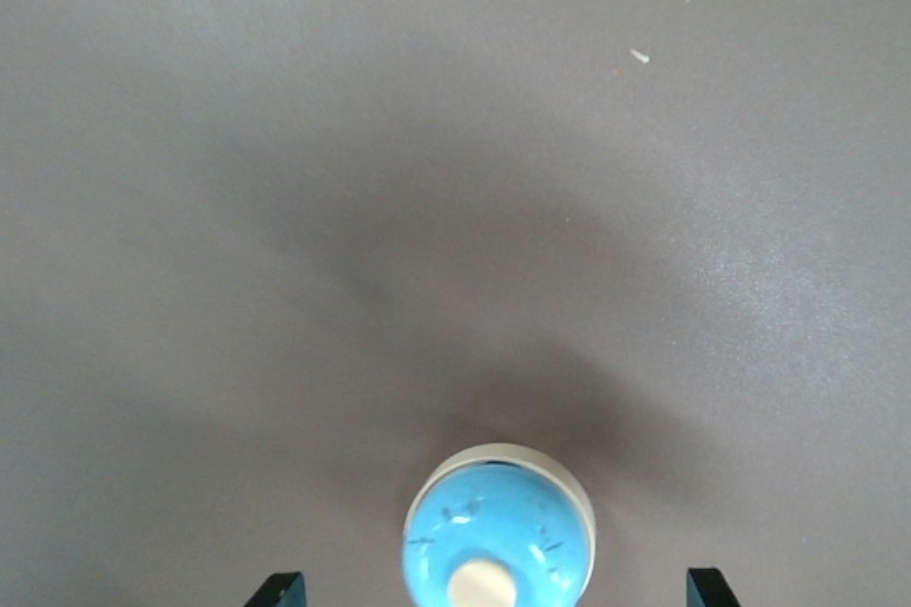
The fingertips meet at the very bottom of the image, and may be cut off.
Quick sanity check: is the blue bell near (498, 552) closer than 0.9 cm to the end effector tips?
no
